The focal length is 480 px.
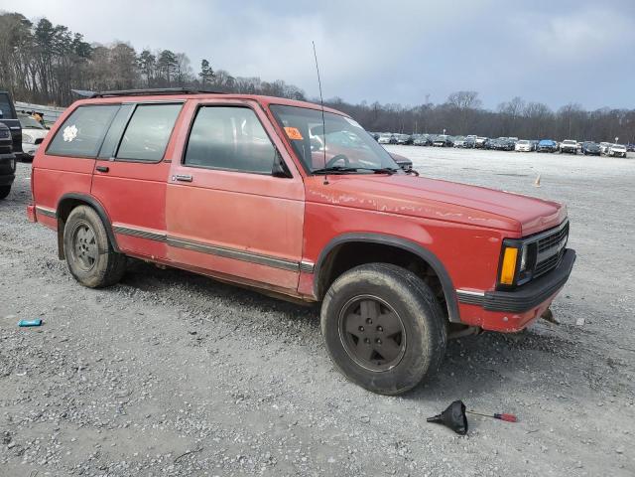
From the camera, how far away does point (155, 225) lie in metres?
4.17

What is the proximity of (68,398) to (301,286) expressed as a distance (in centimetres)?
163

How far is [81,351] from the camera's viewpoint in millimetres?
3537

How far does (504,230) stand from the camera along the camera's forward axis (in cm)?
270

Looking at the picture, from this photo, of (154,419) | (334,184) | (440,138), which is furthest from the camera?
(440,138)

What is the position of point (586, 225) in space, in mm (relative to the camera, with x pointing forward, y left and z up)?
(9484, -5345, 266)

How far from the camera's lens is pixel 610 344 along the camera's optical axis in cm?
401

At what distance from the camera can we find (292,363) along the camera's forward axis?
11.5 feet

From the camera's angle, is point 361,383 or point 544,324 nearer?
point 361,383

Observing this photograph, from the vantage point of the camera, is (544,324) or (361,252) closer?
(361,252)

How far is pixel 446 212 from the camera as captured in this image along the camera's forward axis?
285cm

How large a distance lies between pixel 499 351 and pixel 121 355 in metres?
2.91

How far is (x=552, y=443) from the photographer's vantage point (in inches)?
107

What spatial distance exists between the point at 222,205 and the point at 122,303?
5.25ft

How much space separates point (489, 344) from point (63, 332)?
3455mm

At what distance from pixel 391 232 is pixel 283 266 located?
898 millimetres

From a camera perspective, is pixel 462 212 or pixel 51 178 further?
pixel 51 178

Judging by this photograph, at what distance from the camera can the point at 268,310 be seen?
4434 millimetres

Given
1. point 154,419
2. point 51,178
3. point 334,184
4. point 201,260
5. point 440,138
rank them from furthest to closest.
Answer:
1. point 440,138
2. point 51,178
3. point 201,260
4. point 334,184
5. point 154,419

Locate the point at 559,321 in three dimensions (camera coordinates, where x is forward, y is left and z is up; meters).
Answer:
(4.42, -2.23, -0.77)

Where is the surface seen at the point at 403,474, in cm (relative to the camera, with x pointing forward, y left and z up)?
(243, -44, -120)

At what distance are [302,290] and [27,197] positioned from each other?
8.97 meters

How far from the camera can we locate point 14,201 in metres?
9.52
